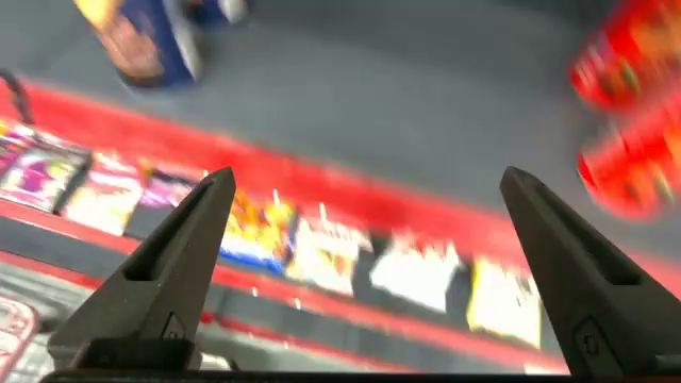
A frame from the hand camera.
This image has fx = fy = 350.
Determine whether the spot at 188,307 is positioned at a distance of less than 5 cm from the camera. No.
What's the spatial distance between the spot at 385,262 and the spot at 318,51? 44.6 cm.
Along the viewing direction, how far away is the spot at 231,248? 64.4 cm.
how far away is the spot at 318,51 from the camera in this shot 32.9 cm.
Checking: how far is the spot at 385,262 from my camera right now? 66.8 cm.
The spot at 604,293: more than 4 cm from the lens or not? Yes.
